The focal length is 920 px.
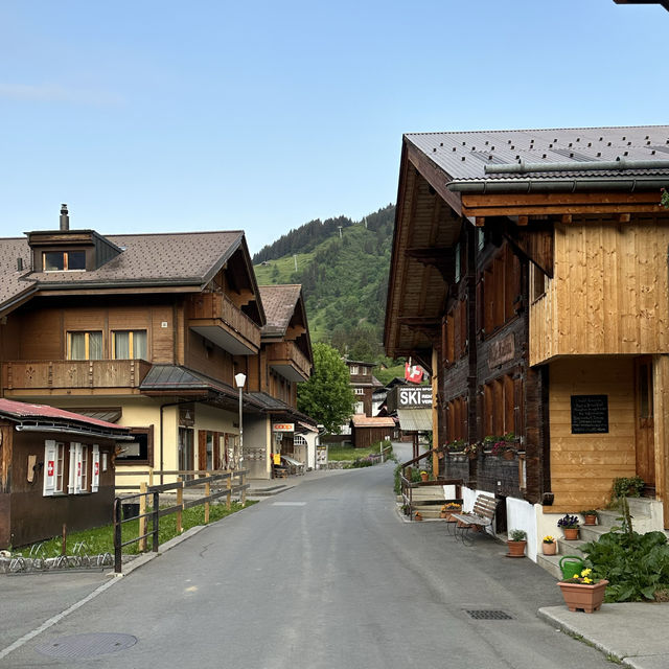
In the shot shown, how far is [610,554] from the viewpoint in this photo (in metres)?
11.3

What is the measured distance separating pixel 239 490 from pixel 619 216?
17.3 metres

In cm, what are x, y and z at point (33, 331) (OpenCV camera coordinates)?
(-1083, -9, 3316)

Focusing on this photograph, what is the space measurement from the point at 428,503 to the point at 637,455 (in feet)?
31.0

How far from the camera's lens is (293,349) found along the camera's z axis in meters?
50.1

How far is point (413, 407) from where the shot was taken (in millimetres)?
40969

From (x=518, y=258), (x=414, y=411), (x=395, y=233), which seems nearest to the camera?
(x=518, y=258)

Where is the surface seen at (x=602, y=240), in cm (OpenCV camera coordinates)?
(392, -137, 1344)

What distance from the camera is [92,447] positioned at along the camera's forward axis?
20.0 meters

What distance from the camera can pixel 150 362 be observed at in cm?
3253

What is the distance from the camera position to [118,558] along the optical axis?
13.5 metres

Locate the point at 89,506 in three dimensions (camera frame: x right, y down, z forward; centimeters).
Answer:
(-526, 369, 1975)

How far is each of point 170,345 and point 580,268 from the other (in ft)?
71.1

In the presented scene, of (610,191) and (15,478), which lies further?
(15,478)

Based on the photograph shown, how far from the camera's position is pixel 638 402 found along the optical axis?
572 inches

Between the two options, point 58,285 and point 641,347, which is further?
point 58,285

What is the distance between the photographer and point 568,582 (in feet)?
33.5

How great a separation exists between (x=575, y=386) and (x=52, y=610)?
338 inches

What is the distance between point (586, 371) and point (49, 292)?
887 inches

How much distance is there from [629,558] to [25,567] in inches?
350

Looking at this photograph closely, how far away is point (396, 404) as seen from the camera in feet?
134

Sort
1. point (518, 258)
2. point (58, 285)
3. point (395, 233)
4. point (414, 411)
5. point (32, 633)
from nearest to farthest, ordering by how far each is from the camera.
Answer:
point (32, 633)
point (518, 258)
point (395, 233)
point (58, 285)
point (414, 411)

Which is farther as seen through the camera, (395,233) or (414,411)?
(414,411)
